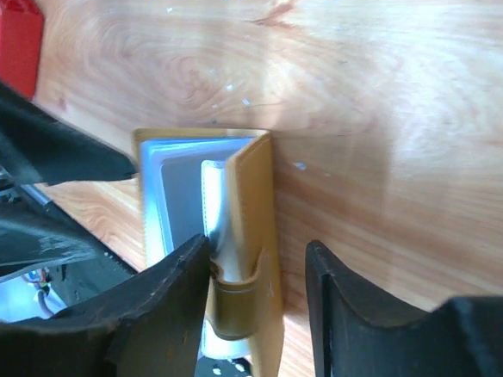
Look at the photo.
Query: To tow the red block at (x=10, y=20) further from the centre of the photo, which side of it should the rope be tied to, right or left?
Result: Left
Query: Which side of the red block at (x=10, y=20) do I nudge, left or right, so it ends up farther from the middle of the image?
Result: Right
